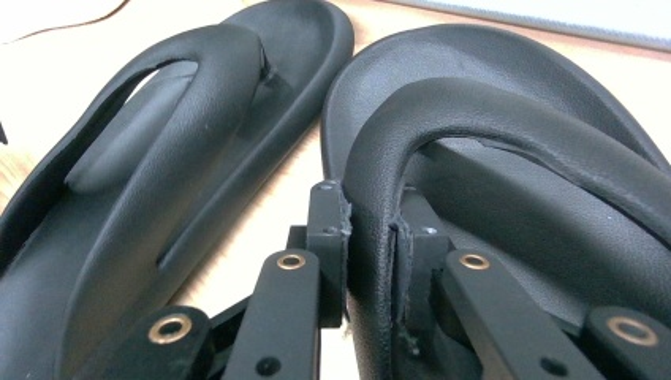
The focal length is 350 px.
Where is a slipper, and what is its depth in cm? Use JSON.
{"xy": [127, 205], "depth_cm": 12.4}
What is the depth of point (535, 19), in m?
0.161
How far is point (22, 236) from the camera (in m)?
0.172
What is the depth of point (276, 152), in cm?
16.4
